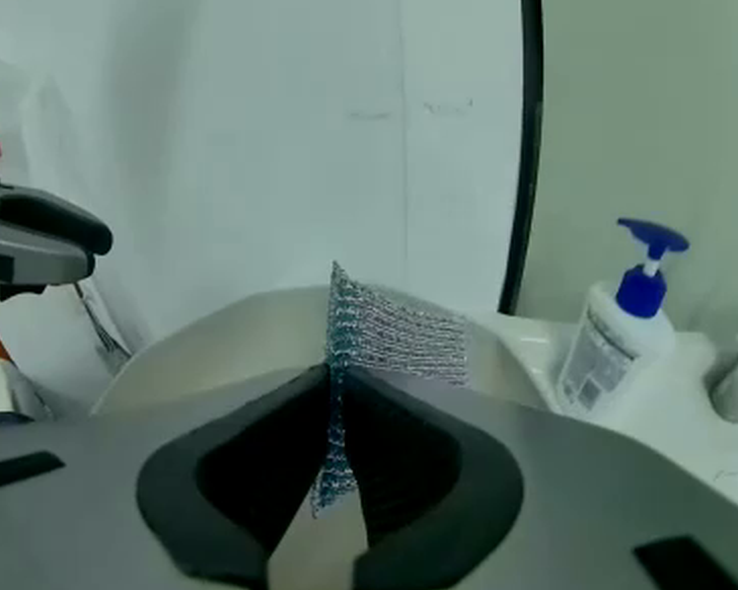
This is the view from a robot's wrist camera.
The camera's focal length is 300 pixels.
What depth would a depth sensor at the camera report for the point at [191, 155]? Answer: The point at [191, 155] appears at a camera distance of 14.0 in.
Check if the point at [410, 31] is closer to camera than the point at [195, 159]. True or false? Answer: true
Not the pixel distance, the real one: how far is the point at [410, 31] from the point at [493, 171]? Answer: Measured in 3D, the distance from the point at [410, 31] to the point at [493, 171] is 5.2 in.
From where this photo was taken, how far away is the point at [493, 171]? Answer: In camera coordinates, the point at [493, 171] has a depth of 8.8 in.
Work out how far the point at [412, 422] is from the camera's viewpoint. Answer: From the lens, the point at [412, 422] is about 3.2 in away.
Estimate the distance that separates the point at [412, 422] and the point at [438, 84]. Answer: The real-world distance between the point at [412, 422] and the point at [438, 84] is approximately 9.2 in.
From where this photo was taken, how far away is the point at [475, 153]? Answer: The distance between the lens and the point at [475, 153] is 8.7 in.
